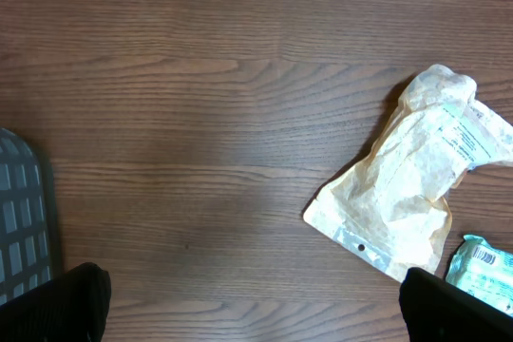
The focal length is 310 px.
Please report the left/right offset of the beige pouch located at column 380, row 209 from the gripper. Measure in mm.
138mm right
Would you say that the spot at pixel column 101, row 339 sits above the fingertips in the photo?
No
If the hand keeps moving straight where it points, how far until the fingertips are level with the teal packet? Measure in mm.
Approximately 191mm
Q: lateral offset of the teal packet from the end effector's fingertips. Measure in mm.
270mm right
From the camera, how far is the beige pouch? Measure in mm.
Approximately 330mm
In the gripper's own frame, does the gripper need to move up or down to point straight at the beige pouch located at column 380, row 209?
Down
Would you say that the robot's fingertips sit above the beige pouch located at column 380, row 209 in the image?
No
